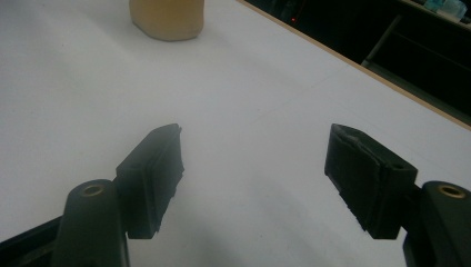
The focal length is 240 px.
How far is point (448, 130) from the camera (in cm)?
31.9
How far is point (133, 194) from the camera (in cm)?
6.9
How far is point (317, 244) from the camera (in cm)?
14.3
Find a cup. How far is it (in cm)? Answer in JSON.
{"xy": [167, 19], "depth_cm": 25.7}
